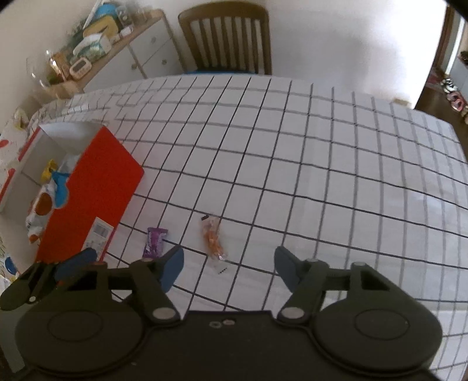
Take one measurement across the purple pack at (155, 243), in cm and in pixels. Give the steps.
Physical size ≈ 2.3 cm
Edge pixels: (145, 242), (164, 245)
Apparent size = √((164 - 145)² + (245 - 242)²) = 19 px
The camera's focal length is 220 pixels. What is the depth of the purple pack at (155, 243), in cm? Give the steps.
Depth = focal length · physical size / apparent size = 220 · 2.3 / 19 = 26.6 cm
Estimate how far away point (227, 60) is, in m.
0.88
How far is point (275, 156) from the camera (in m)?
0.27
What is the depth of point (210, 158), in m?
0.29
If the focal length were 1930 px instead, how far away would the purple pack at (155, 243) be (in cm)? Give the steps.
Depth = focal length · physical size / apparent size = 1930 · 2.3 / 19 = 233.6 cm
